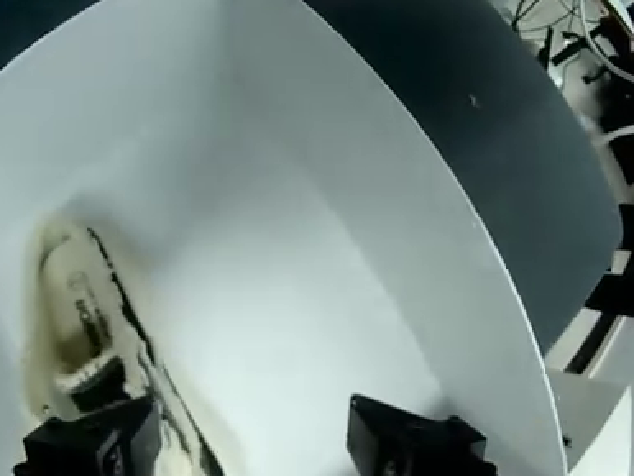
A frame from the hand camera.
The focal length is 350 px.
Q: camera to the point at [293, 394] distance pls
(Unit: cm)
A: approx. 23.7 cm
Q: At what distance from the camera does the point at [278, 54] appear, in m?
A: approx. 0.189 m
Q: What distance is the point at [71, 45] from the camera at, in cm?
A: approx. 12.6 cm
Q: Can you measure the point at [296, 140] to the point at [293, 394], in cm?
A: approx. 18.7 cm
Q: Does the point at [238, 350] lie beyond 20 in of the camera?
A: no
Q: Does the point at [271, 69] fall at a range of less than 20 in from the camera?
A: yes
